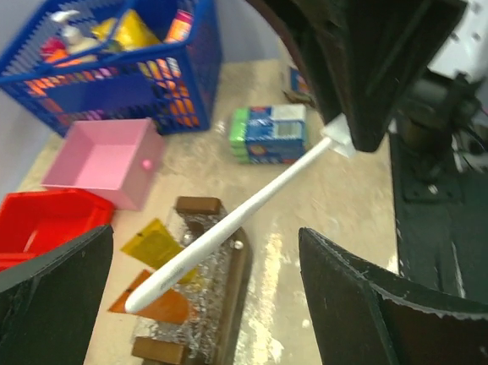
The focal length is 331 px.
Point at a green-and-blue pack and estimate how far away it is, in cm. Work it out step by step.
Location: (272, 132)
Edge pixels: (228, 136), (305, 133)
Size in pixels = sqrt((305 - 228)**2 + (136 - 133)**2) = 77 px
True size ~ 11.9 cm
Distance from the camera = focal length * true size / size in pixels = 331 * 11.9 / 77 = 51.2 cm
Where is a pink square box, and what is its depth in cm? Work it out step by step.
Location: (108, 157)
Edge pixels: (63, 143), (157, 169)
Size in pixels = sqrt((157 - 63)**2 + (169 - 143)**2) = 98 px
True size ~ 18.7 cm
Distance from the camera = focal length * true size / size in pixels = 331 * 18.7 / 98 = 63.2 cm
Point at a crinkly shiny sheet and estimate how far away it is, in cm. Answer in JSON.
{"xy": [201, 272], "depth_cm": 37.8}
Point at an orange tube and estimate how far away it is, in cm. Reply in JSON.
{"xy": [162, 308], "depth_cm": 32.1}
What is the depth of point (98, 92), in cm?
55.8
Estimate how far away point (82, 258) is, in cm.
11.4
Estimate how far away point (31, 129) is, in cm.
74.9
